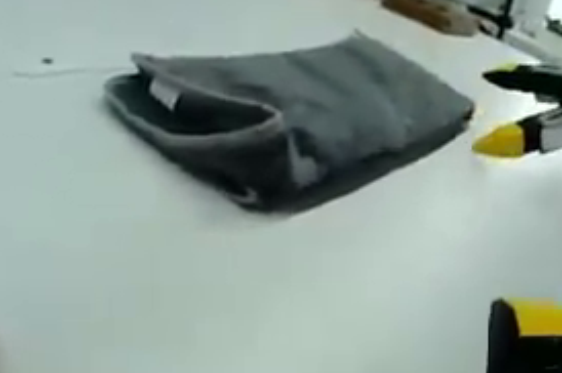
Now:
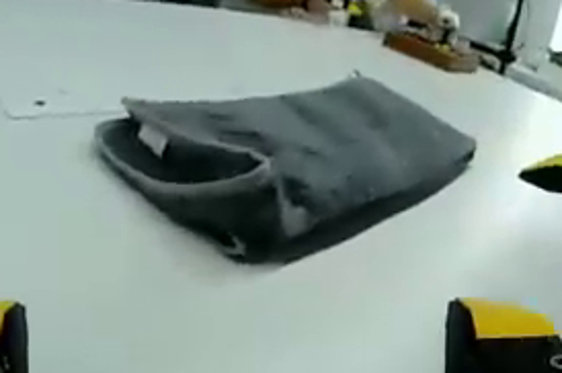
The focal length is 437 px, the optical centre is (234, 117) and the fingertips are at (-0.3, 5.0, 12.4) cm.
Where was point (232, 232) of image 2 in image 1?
[244, 182]
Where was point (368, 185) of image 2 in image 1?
[372, 139]
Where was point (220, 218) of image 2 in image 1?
[232, 168]
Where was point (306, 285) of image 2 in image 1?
[316, 235]
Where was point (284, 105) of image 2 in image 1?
[289, 61]
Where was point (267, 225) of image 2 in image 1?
[278, 175]
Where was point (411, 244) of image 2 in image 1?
[416, 198]
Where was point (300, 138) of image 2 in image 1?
[306, 92]
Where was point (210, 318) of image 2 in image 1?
[224, 266]
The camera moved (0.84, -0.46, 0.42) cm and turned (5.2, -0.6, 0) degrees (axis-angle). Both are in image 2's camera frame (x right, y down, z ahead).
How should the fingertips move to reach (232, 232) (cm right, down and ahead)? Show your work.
In image 1: (244, 182)
Lens distortion: small
Without the rotation = (244, 182) rotated by (-5.2, 0.6, 0) degrees = (249, 223)
Disparity in x = 249 - 232 = 17 px
Pixels from centre = 249 - 234 = 15 px
Depth = (focal length * move right - pixels from centre * move ahead) / disparity = (437 * 0.84 - 15 * 0.42) / 17 = (367.08 - 6.3) / 17 = 360.78 / 17 = 21.2 cm
Right of the camera ~ -0.1 cm
Down from the camera ~ 5.8 cm
From the fingertips = (right, down, depth) - fingertips = (-0.1, 5.8, 21.2) - (-0.3, 5.0, 12.4) = (0.2, 0.8, 8.8) cm
Between the fingers? no
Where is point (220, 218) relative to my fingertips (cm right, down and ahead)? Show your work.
In image 1: (232, 168)
Lens distortion: small
Without the rotation = (232, 168) rotated by (-5.2, 0.6, 0) degrees = (237, 209)
Disparity in x = 237 - 220 = 17 px
Pixels from centre = 237 - 234 = 3 px
Depth = (focal length * move right - pixels from centre * move ahead) / disparity = (437 * 0.84 - 3 * 0.42) / 17 = (367.08 - 1.26) / 17 = 365.82 / 17 = 21.5 cm
Right of the camera = (x - centre x) * depth / focal length = (220 - 234) * 21.5 / 437 = -0.7 cm
Down from the camera = (y - centre y) * depth / focal length = (218 - 117) * 21.5 / 437 = 5.0 cm
From the fingertips = (right, down, depth) - fingertips = (-0.7, 5.0, 21.5) - (-0.3, 5.0, 12.4) = (-0.4, 0.0, 9.1) cm
Between the fingers? no
